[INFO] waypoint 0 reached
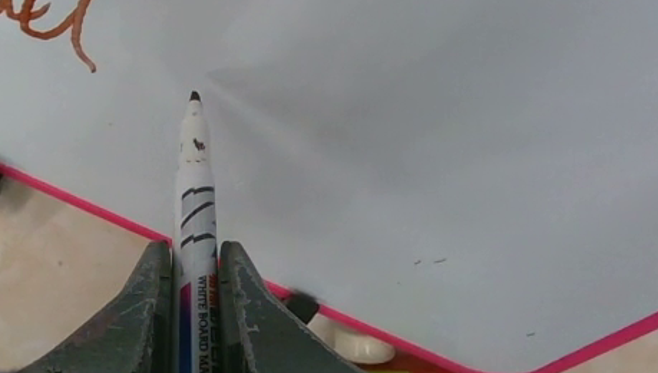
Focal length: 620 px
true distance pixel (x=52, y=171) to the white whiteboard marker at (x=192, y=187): 12.2 cm.
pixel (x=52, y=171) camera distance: 23.6 cm.
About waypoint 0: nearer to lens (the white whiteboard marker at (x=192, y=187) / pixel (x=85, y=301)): The white whiteboard marker at (x=192, y=187).
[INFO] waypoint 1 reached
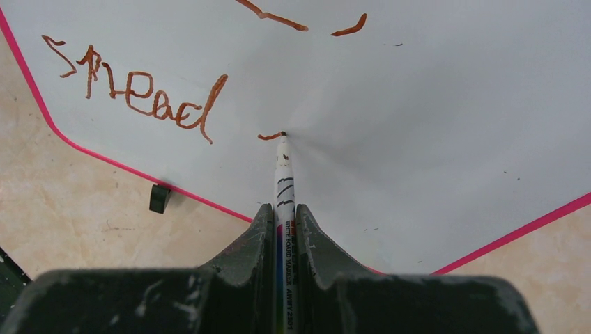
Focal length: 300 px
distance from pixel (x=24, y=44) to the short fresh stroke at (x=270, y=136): 16.8 cm.
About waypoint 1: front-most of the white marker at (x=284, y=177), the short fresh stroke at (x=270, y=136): The white marker.
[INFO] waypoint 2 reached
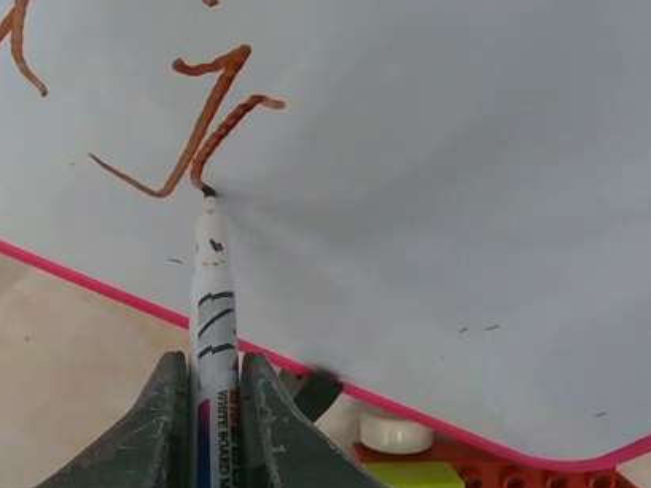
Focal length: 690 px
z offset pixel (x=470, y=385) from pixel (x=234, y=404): 11.3 cm.
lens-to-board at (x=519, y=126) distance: 15.0 cm.
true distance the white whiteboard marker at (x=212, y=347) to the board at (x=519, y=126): 7.9 cm.
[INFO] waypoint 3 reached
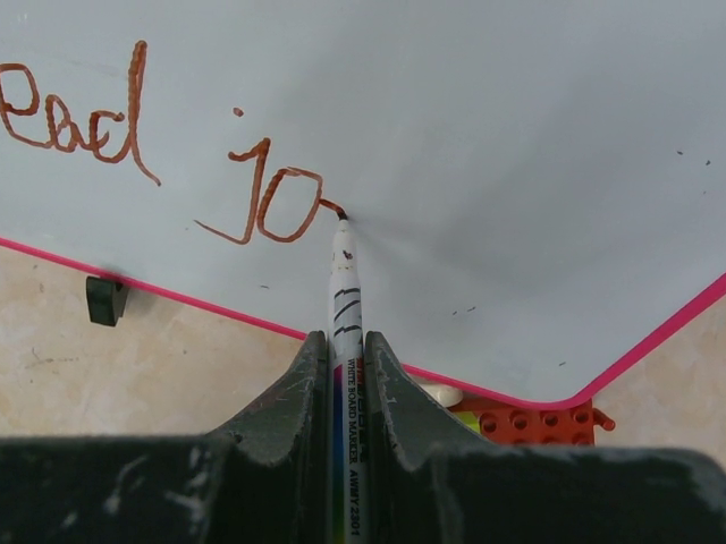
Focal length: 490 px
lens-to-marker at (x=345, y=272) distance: 15.7 cm.
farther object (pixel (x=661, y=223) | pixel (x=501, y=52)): Pixel (x=661, y=223).
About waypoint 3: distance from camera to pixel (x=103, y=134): 18.3 cm.
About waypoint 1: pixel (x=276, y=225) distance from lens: 11.6 cm.
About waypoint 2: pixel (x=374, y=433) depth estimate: 25.6 cm.
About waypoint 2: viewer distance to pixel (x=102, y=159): 18.3 cm.
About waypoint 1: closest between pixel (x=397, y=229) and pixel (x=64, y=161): Pixel (x=397, y=229).
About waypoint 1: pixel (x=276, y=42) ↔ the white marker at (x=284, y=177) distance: 6.5 cm.
